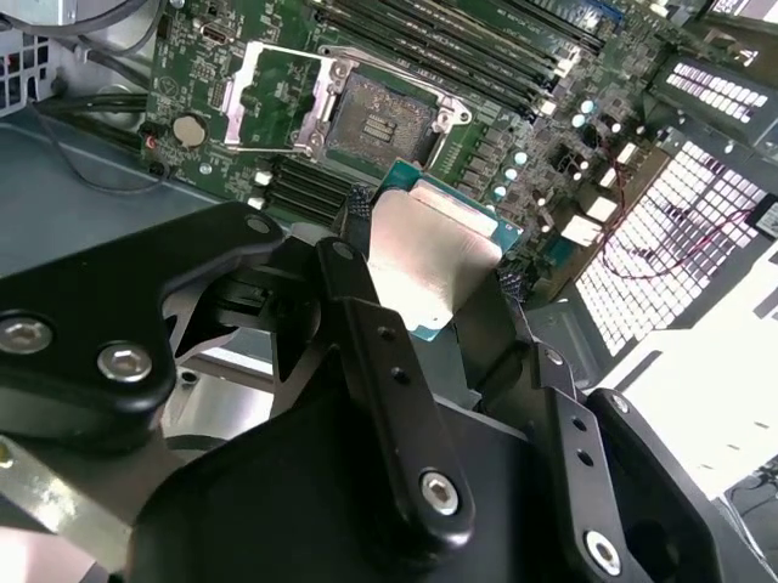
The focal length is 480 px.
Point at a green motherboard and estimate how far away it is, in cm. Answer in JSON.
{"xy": [285, 102], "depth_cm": 30.5}
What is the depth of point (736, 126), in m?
0.22
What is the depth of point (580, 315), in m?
0.32
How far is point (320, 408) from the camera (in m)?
0.07
